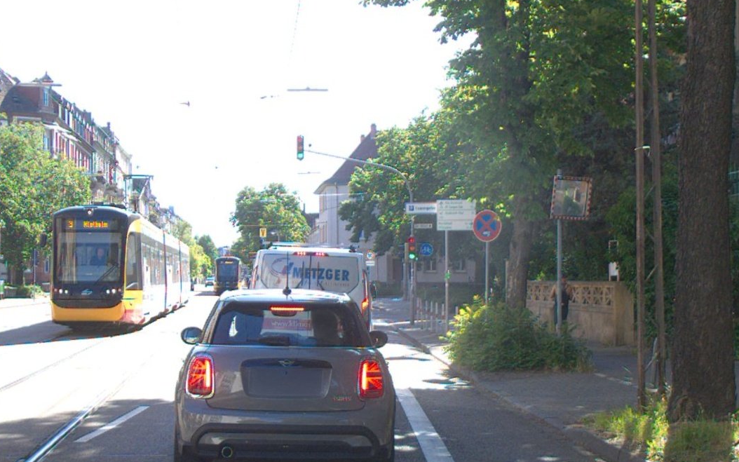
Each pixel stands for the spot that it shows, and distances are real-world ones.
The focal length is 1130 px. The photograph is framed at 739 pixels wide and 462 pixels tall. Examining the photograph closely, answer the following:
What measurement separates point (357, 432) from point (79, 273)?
24516 mm

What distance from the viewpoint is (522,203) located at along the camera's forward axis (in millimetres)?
21225

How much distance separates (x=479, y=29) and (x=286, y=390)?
12372 millimetres

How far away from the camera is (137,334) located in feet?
102

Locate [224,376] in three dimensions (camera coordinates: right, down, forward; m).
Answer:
(-1.07, 1.03, 8.28)

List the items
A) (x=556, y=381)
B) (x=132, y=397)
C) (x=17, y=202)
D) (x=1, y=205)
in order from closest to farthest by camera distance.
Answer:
(x=132, y=397) → (x=556, y=381) → (x=1, y=205) → (x=17, y=202)

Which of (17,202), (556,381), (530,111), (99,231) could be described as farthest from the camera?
(17,202)

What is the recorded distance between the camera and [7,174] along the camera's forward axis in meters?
70.7

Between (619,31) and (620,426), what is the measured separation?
1153 cm

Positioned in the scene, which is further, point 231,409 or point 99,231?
point 99,231

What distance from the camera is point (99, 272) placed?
1225 inches

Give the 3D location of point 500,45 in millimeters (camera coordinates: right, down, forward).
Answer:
(2260, -3038, 19831)

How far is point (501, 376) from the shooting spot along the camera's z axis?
1937cm

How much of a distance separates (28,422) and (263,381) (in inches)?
189

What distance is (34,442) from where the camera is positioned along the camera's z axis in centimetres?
1048

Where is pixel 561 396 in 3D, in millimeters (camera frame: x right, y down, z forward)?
(2697, 2212, 15978)

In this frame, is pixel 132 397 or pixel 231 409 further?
pixel 132 397

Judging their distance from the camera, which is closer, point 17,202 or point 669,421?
point 669,421

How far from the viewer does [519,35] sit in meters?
18.6

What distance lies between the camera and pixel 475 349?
2066cm

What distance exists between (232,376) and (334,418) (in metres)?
0.82

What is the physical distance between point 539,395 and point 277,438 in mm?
8917

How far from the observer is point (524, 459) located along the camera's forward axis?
1042cm
